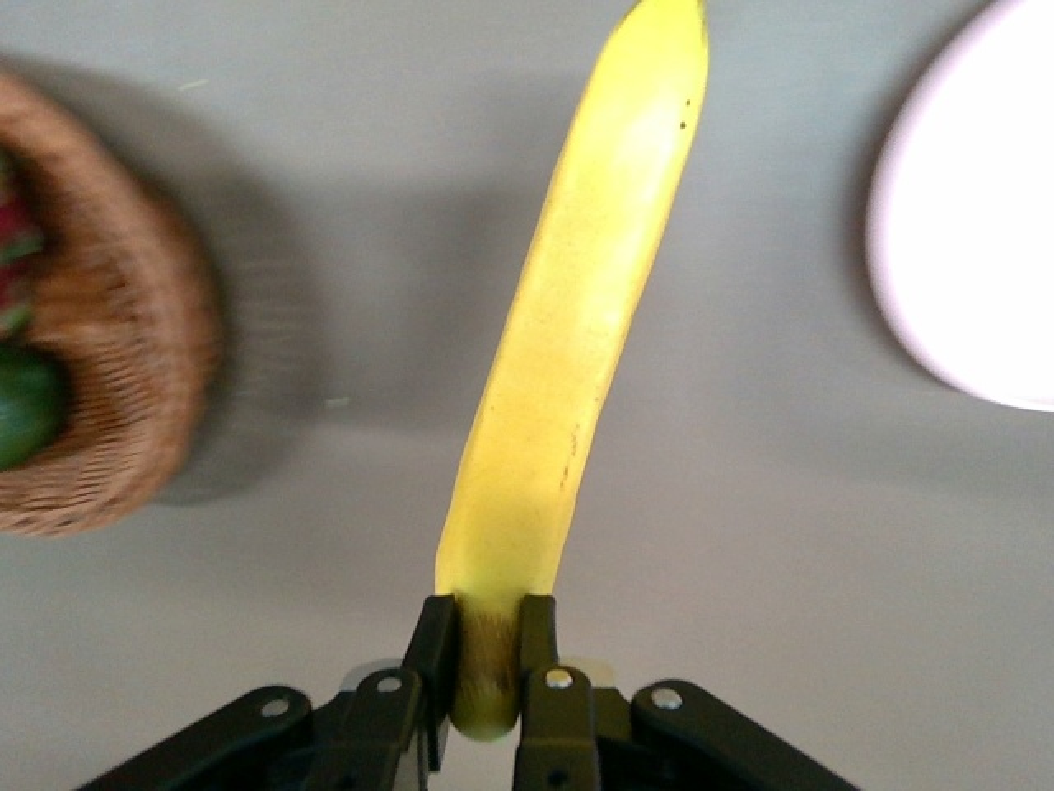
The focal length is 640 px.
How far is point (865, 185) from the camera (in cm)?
29.8
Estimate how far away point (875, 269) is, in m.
0.294
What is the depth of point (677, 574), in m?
0.389
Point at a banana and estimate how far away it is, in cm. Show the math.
Position in the image: (598, 234)
Edges: (499, 342), (612, 376)
Size in the image = sqrt((612 - 499)^2 + (376 - 342)^2) = 118 px
True size ≈ 3.0 cm
Distance from the camera = focal length * true size / size in the image = 640 * 3.0 / 118 = 16.3 cm
